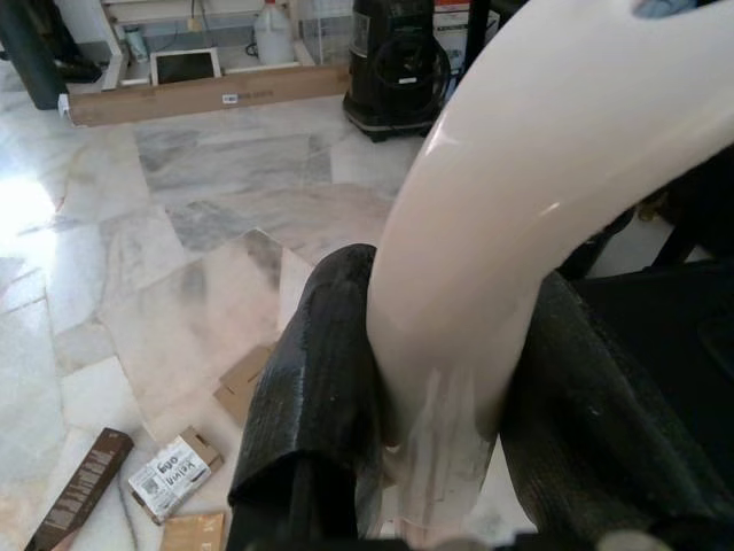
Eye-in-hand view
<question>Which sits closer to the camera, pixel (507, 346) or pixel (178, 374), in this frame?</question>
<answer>Pixel (507, 346) is closer.</answer>
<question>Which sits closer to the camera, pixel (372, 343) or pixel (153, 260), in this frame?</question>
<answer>Pixel (372, 343) is closer.</answer>
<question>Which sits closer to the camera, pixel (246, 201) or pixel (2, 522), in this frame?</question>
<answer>Pixel (2, 522) is closer.</answer>
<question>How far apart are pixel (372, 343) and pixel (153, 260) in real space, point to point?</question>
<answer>Roughly 115 centimeters.</answer>
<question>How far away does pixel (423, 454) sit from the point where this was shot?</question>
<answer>7 centimeters, roughly.</answer>
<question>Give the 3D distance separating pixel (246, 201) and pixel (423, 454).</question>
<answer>Looks like 124 centimeters.</answer>
